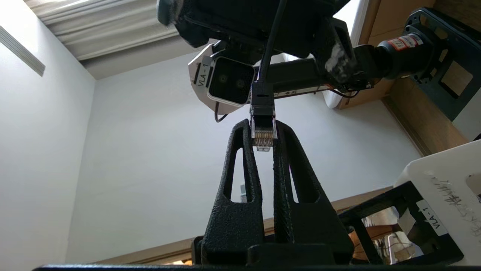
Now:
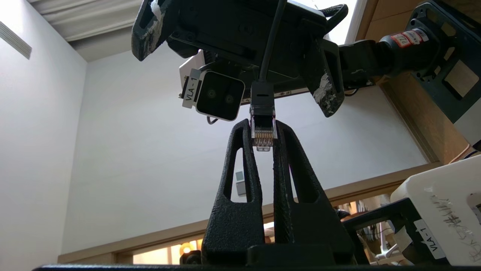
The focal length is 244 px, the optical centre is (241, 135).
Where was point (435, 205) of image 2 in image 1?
[436, 186]
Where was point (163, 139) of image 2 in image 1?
[168, 152]
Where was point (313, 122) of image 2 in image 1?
[316, 135]
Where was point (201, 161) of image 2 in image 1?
[205, 174]
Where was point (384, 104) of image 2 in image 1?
[387, 117]
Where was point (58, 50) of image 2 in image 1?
[69, 68]
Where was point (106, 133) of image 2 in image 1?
[113, 148]
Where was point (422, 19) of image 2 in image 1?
[416, 25]
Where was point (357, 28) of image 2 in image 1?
[356, 43]
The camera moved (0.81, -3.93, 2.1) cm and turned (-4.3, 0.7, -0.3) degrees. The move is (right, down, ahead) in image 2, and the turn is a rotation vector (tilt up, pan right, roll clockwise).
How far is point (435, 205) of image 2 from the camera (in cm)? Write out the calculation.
Match in image 1: (436, 186)
Lens distortion: small
Corrected for the turn = (436, 186) rotated by (4.3, -0.7, 0.3) degrees = (429, 168)
Disparity in y = 168 − 205 = -37 px
Pixels from centre = 168 − 135 = 33 px
Depth = (focal length × move down − pixels from centre × move ahead) ÷ disparity = (244 × (-3.93) − 33 × 2.1) ÷ (-37) = (-958.92 − 69.3) ÷ (-37) = -1028.22 ÷ (-37) = 27.8 cm
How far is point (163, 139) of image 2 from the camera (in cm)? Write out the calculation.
Match in image 1: (168, 152)
Lens distortion: small
Corrected for the turn = (168, 152) rotated by (4.3, -0.7, 0.3) degrees = (165, 133)
Disparity in y = 133 − 139 = -6 px, too small to triangulate
Depth ≈ 198.2 cm
